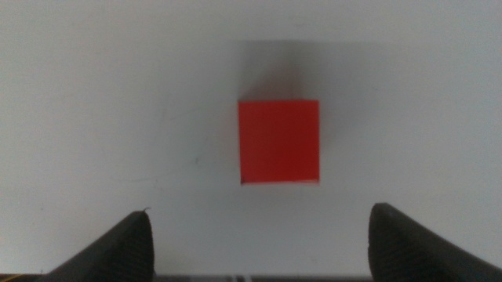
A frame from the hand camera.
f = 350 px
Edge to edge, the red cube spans 4.6 cm.
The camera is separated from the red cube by 20.2 cm.
